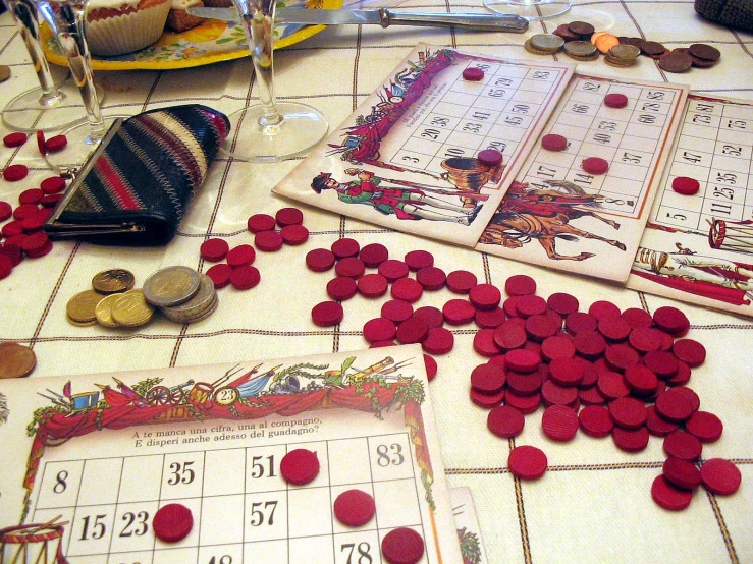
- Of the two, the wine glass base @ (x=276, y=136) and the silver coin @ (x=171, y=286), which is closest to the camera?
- The silver coin.
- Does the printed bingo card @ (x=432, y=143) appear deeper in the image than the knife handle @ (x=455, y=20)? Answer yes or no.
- No.
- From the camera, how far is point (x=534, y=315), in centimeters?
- 45 cm.
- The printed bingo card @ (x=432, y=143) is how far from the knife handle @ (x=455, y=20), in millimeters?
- 142 mm.
